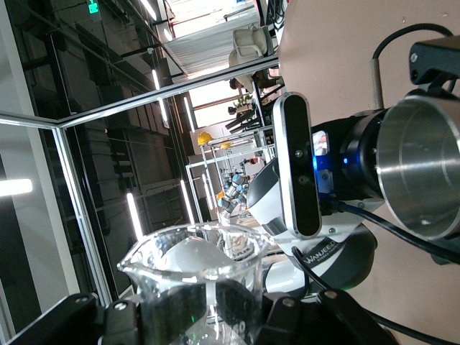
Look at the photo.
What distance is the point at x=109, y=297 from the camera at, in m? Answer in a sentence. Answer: The range from the camera to the point at x=109, y=297 is 1.432 m.
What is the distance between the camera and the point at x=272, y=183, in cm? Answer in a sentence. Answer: Along the camera's viewing axis, the point at x=272, y=183 is 25.5 cm out.
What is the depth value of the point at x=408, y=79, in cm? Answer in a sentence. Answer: The distance between the lens and the point at x=408, y=79 is 36.9 cm.
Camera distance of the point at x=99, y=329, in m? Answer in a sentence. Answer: In camera coordinates, the point at x=99, y=329 has a depth of 0.097 m.
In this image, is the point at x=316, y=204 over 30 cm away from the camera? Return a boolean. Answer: false
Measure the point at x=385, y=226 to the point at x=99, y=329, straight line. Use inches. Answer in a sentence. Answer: The segment joining the point at x=385, y=226 and the point at x=99, y=329 has a length of 6.7 in.
